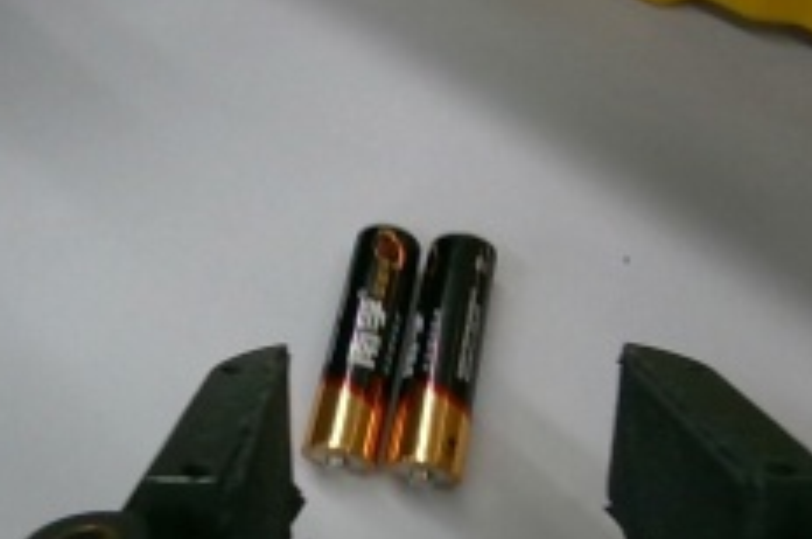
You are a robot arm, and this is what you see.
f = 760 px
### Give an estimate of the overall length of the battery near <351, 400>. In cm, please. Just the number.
4.8

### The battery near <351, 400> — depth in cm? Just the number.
13.9

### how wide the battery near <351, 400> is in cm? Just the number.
1.3

